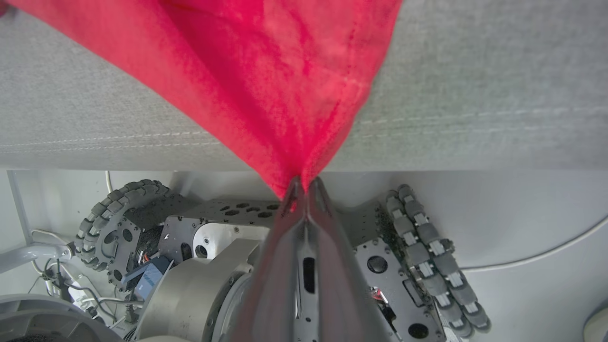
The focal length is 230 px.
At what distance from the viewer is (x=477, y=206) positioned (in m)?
0.26

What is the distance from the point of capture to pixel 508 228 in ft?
0.79

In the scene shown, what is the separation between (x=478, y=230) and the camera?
0.841 ft

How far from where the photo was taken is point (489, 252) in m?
0.24

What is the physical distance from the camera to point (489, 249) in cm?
24.6

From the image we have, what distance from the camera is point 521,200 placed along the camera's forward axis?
0.25m

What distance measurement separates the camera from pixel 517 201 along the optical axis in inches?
9.78
